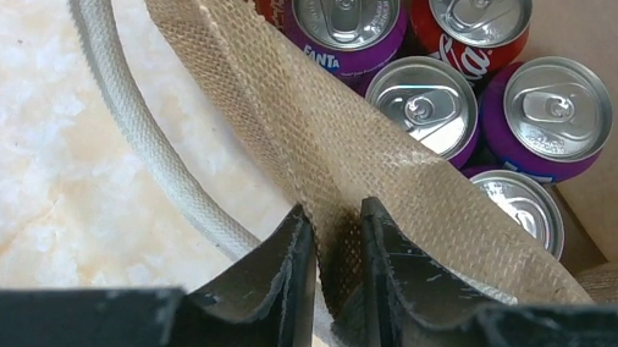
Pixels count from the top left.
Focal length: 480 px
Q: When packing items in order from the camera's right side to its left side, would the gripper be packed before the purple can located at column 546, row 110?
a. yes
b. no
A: b
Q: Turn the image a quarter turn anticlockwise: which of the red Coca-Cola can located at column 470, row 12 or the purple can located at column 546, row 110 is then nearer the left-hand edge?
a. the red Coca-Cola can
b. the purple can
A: a
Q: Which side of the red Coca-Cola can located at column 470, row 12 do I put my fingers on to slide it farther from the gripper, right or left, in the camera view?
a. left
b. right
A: a
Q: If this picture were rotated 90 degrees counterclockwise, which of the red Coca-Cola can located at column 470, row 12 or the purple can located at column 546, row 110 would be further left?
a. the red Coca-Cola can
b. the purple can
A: a
